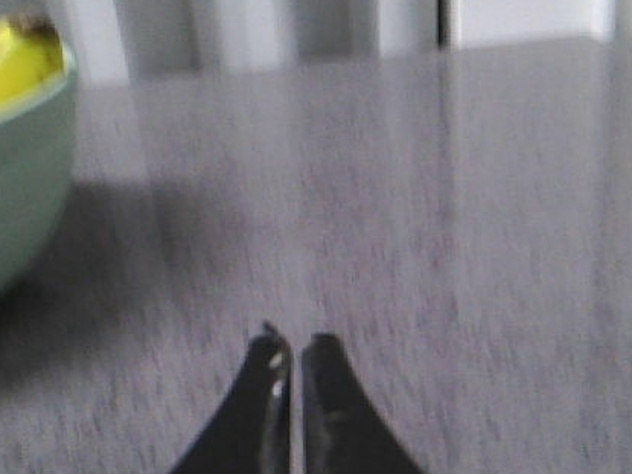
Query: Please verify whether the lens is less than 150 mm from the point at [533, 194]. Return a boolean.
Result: false
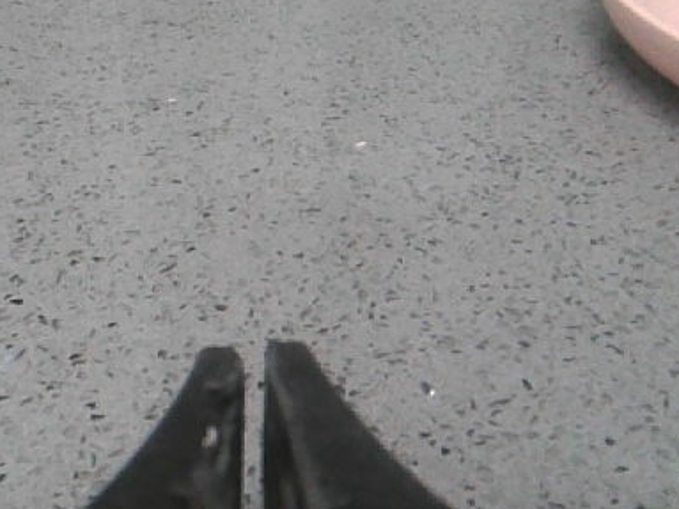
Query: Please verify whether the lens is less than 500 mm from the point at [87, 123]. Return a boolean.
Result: true
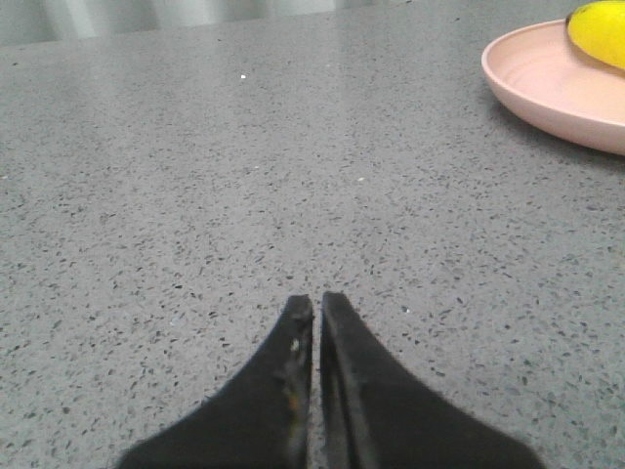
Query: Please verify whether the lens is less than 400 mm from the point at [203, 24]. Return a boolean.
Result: false
